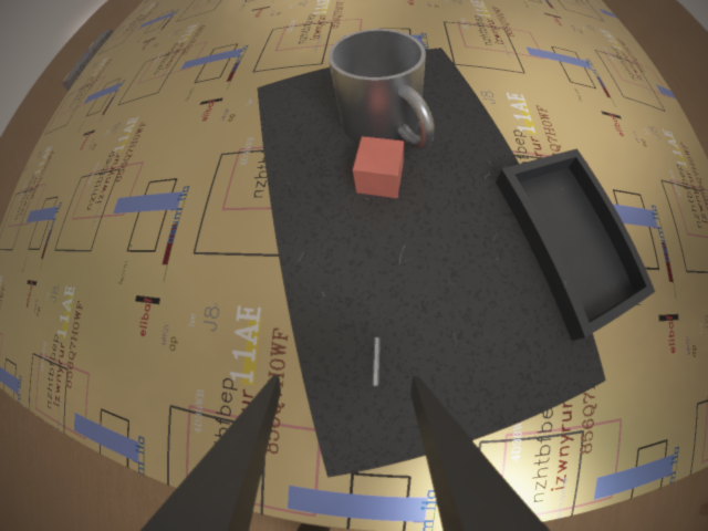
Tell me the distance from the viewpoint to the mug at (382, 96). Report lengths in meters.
0.216 metres.

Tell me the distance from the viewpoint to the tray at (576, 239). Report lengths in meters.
0.226 metres.

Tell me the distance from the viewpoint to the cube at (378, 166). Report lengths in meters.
0.229 metres.

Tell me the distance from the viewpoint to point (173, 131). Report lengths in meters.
0.317 metres.

